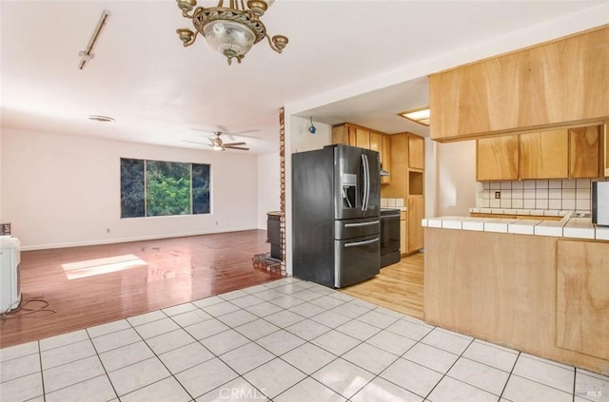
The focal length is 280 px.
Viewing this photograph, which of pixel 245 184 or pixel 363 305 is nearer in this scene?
pixel 363 305

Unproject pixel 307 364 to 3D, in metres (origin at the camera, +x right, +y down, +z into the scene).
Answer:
(0.02, 1.14, 1.97)

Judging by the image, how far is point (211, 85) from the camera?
3.41 m

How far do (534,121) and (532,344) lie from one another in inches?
65.7

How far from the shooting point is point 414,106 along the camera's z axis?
12.4ft

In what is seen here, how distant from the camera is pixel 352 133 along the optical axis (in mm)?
4703

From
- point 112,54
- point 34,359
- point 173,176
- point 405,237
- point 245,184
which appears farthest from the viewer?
point 245,184

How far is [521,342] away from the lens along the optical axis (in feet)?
6.93

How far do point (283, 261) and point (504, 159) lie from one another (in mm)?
3494

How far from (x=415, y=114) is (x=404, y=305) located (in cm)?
275

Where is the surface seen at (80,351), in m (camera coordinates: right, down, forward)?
(-1.72, 1.15, 2.17)

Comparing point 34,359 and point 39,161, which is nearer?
point 34,359

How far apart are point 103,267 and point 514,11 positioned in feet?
19.8

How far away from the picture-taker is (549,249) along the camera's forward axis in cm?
203

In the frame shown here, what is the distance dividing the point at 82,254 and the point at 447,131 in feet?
22.4

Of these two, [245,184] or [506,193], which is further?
[245,184]

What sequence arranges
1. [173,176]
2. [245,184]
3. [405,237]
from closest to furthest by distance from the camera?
1. [405,237]
2. [173,176]
3. [245,184]

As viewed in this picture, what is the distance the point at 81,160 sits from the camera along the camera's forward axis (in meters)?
6.64

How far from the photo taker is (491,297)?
2.24 m

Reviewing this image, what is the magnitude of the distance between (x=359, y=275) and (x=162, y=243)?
5367mm

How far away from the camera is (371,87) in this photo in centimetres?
317

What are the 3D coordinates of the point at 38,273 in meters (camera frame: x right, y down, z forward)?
(-4.06, 1.11, 4.33)

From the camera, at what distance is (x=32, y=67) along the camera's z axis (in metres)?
2.92
